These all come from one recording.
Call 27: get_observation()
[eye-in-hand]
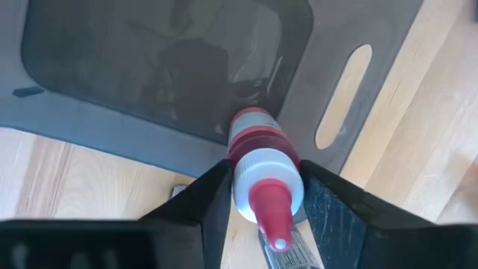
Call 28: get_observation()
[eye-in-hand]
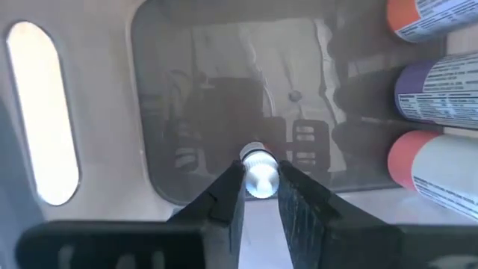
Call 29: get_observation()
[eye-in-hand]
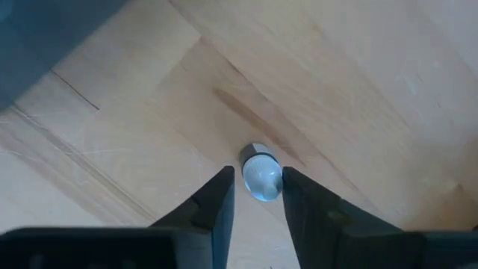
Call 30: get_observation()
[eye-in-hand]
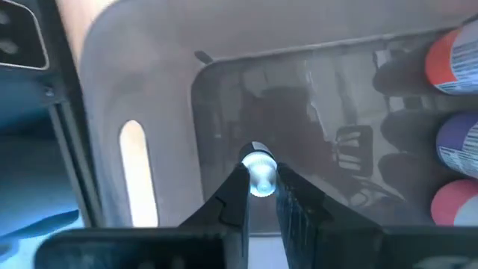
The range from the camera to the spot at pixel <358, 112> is 146 mm.
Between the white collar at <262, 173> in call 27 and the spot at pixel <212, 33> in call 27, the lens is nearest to the white collar at <262, 173> in call 27.
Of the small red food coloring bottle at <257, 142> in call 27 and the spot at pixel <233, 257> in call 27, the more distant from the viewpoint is the spot at pixel <233, 257> in call 27.
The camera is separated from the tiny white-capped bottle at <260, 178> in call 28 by 98 mm.
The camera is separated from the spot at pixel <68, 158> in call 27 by 169 mm.
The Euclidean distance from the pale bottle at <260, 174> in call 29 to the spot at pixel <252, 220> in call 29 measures 55 mm.
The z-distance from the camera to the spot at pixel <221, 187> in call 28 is 77 mm.
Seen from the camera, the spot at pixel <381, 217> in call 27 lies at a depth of 60 mm.
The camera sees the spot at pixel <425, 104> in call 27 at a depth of 203 mm.
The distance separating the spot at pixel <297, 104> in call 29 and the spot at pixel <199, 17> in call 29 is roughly 69 mm.
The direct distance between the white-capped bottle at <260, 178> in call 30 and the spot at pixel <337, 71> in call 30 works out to 86 mm.
